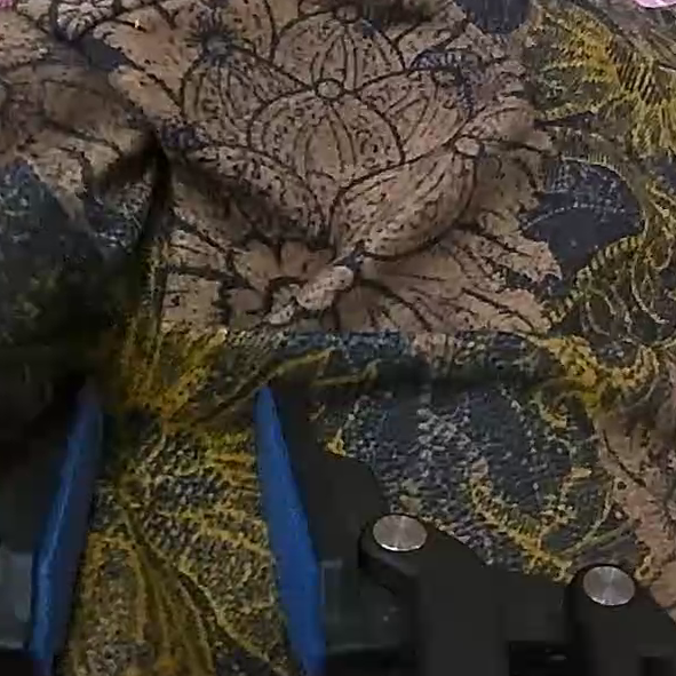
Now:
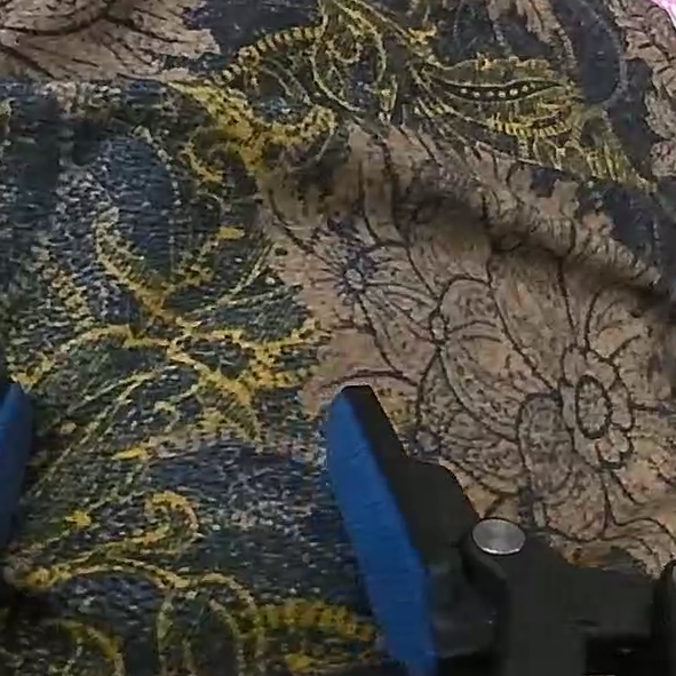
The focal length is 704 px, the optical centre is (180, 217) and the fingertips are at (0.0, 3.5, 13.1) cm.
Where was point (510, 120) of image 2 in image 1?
out of view
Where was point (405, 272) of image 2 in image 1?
out of view
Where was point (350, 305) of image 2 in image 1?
[672, 538]
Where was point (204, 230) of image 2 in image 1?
[559, 473]
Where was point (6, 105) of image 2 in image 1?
[372, 368]
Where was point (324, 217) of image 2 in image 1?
[646, 450]
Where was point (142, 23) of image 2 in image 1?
[485, 225]
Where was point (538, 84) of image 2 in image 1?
out of view
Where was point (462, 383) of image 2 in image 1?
out of view
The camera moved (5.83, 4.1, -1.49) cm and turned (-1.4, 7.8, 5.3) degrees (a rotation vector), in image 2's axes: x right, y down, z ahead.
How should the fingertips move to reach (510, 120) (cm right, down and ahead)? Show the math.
Same point in image 1: out of view, so can't triangulate
Depth by eye ~ 19.7 cm
Right of the camera ~ 10.1 cm
Down from the camera ~ -2.9 cm
From the fingertips = (right, down, depth) - fingertips = (10.1, -2.9, 19.7) - (0.0, 3.5, 13.1) = (10.1, -6.4, 6.6) cm
Between the fingers? no
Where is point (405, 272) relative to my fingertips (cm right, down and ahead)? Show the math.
Same point in image 1: out of view, so can't triangulate
Depth by eye ~ 15.3 cm
Right of the camera ~ 5.1 cm
Down from the camera ~ 1.2 cm
From the fingertips = (right, down, depth) - fingertips = (5.1, 1.2, 15.3) - (0.0, 3.5, 13.1) = (5.1, -2.3, 2.2) cm
Between the fingers? no
